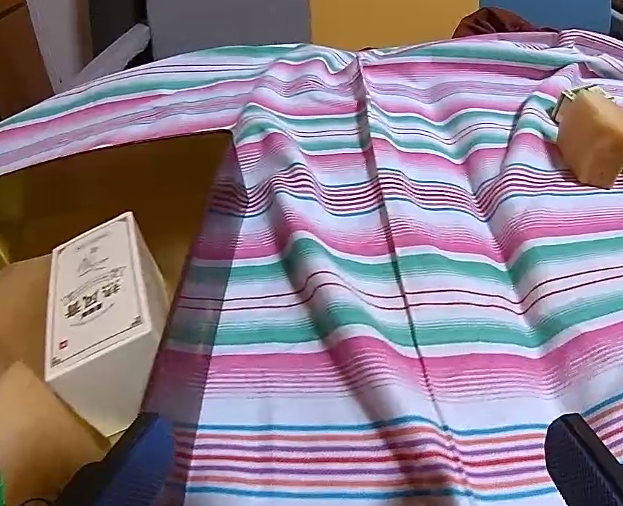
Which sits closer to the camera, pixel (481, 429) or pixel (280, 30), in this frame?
pixel (481, 429)
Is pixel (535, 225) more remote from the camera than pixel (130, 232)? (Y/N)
Y
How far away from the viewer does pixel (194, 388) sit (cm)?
approx. 18.6 cm
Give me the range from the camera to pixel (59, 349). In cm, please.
approx. 15.9 cm
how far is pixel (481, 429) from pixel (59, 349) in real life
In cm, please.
approx. 17.7 cm
